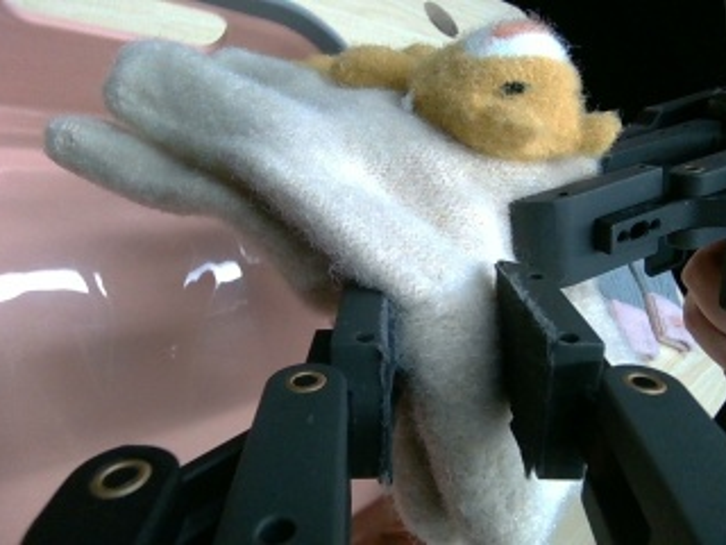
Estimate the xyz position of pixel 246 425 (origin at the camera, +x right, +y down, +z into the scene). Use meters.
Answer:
(-0.055, 0.072, 0.237)

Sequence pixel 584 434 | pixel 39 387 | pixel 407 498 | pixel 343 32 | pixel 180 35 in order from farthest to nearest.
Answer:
pixel 343 32 → pixel 180 35 → pixel 39 387 → pixel 407 498 → pixel 584 434

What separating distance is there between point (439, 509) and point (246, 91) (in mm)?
88

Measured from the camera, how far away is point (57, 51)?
0.215 m

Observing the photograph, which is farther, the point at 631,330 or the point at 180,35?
the point at 631,330

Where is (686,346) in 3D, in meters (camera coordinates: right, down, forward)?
(0.368, 0.084, 0.530)

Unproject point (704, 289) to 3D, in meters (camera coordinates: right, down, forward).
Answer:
(0.123, 0.006, 0.167)

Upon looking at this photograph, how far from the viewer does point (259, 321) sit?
263mm

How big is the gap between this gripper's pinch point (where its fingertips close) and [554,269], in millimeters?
33

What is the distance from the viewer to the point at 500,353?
90 mm

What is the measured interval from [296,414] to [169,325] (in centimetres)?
19.2

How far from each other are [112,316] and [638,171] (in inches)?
8.34

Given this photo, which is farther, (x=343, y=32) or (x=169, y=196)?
(x=343, y=32)

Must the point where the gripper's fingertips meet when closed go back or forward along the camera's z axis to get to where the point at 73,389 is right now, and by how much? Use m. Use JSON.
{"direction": "forward", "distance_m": 0.092}

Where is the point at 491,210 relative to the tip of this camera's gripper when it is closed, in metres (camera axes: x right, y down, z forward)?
(0.014, -0.023, 0.010)

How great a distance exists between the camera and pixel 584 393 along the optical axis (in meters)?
0.069

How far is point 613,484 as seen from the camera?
0.063m

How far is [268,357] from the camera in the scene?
10.12 inches

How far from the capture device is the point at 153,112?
10.1 cm

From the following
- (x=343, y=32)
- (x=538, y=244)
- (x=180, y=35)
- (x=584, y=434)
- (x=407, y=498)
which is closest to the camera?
(x=584, y=434)

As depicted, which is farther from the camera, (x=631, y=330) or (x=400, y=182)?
(x=631, y=330)

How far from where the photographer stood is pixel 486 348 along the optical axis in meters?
0.090

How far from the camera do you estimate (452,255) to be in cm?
9.5

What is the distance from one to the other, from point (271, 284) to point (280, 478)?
8.99 inches

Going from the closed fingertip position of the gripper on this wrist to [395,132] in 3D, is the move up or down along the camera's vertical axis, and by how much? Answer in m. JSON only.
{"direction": "up", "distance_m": 0.044}

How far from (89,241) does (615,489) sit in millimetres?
232

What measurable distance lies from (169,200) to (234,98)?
0.078ft
